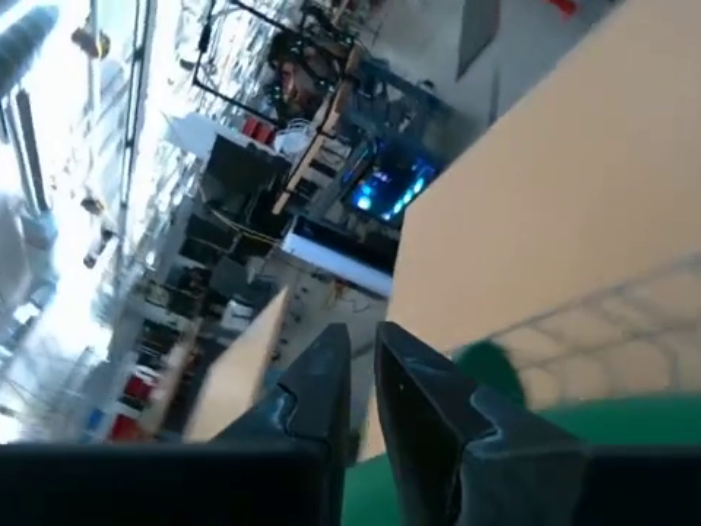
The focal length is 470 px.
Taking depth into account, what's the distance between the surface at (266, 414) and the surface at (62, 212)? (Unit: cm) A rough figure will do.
562 centimetres

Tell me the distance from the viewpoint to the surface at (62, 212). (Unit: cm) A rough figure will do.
477 centimetres

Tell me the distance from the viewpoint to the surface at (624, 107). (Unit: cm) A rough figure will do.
73 centimetres

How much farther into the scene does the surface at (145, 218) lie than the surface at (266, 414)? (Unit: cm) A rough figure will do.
495 centimetres

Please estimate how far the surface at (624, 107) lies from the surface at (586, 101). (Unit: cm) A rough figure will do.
11 centimetres

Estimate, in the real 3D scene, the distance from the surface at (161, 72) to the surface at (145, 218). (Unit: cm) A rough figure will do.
153 centimetres

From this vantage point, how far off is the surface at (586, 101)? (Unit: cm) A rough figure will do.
83 centimetres

